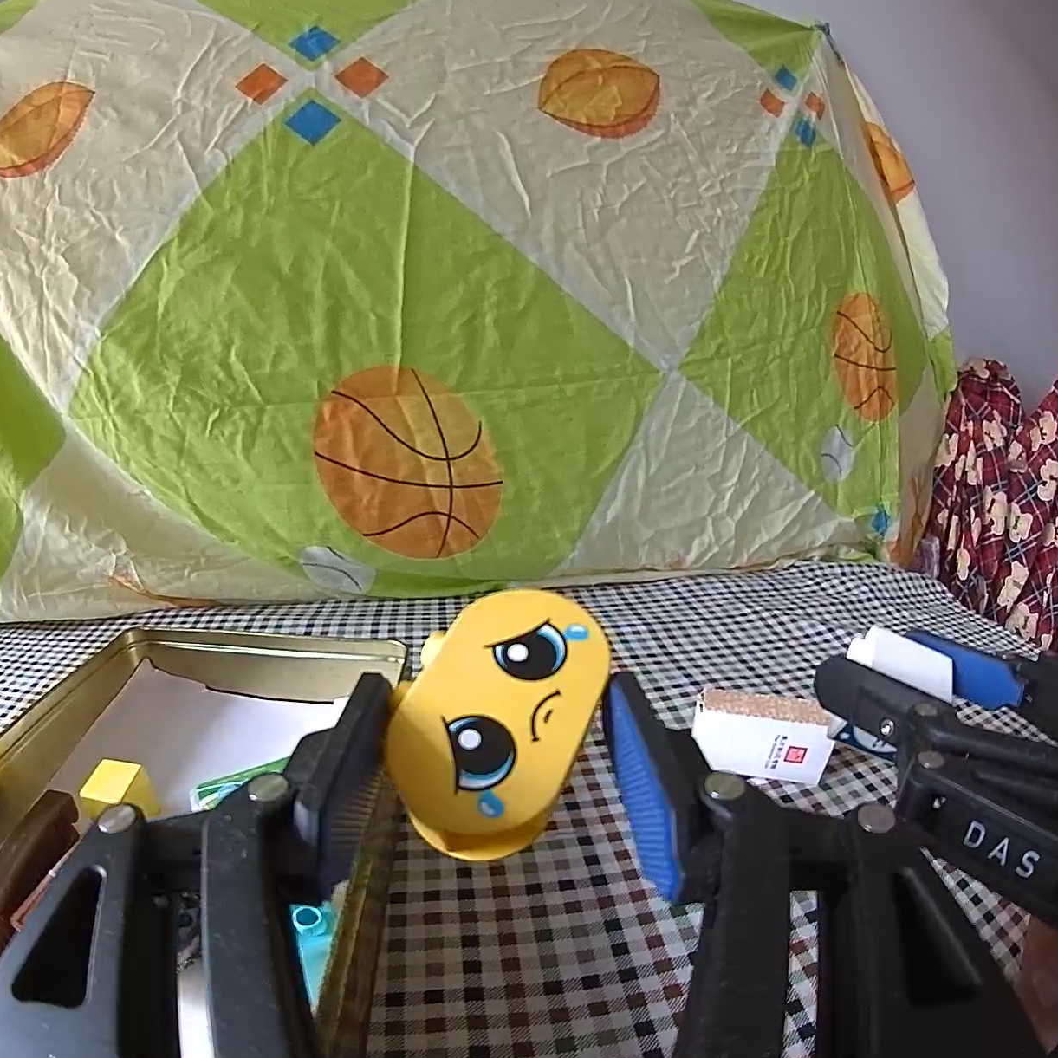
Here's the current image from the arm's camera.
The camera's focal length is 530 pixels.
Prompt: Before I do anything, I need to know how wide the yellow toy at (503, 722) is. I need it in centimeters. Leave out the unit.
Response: 3.8

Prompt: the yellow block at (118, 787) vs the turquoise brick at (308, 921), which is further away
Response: yellow block

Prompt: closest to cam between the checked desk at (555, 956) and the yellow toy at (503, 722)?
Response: yellow toy

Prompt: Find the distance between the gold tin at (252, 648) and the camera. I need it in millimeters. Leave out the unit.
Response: 295

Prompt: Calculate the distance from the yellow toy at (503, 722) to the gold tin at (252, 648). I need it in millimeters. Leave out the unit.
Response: 244

